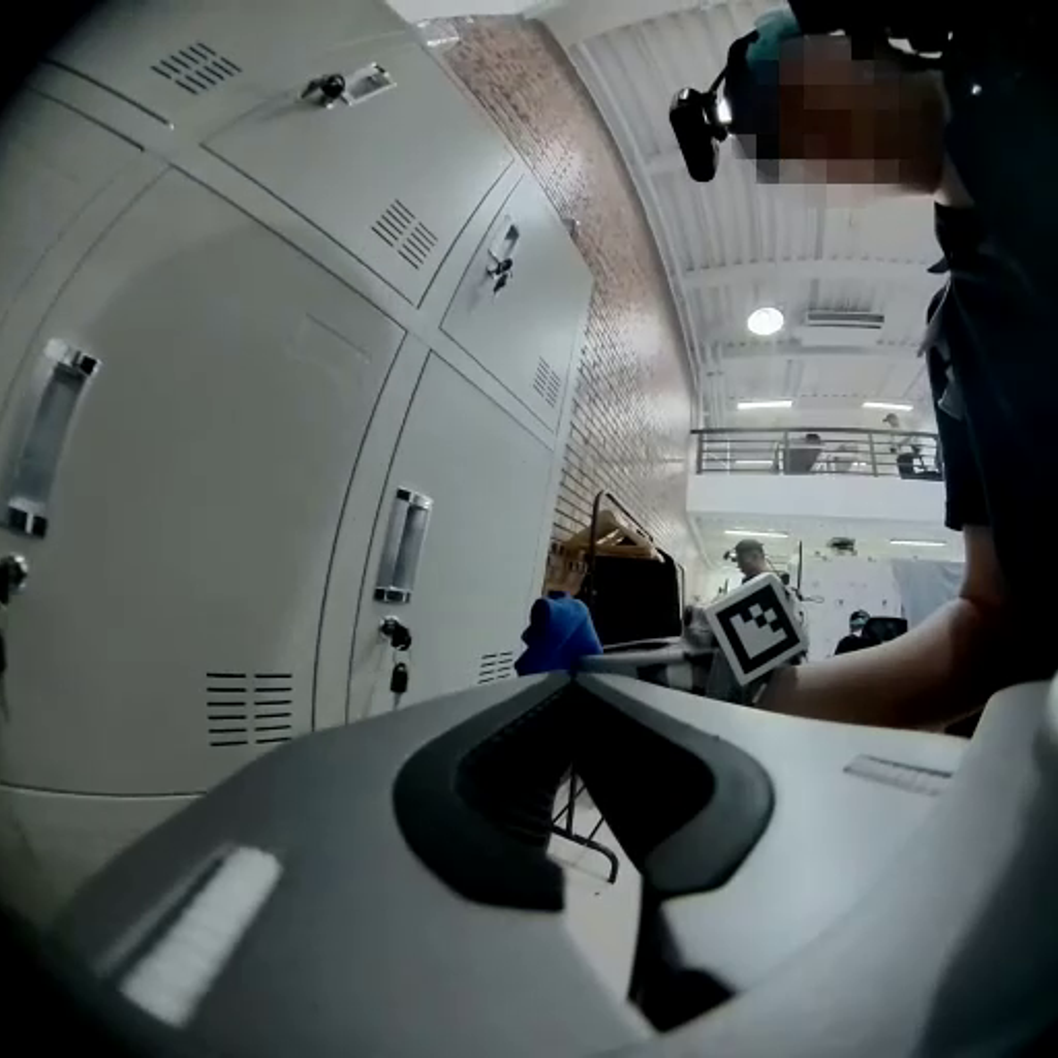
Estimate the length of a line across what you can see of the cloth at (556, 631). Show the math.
Physical size ≈ 6.6 cm
Edge pixels: (521, 635), (593, 627)
Apparent size = sqrt((593 - 521)^2 + (635 - 627)^2) = 72 px
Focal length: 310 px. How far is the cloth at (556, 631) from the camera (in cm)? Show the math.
Distance = focal length * physical size / apparent size = 310 * 6.6 / 72 = 28.4 cm
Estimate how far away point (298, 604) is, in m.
0.189
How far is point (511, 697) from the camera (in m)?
0.089
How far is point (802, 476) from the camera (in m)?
4.605
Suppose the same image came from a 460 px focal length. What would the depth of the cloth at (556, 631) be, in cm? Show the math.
Distance = focal length * physical size / apparent size = 460 * 6.6 / 72 = 42.2 cm
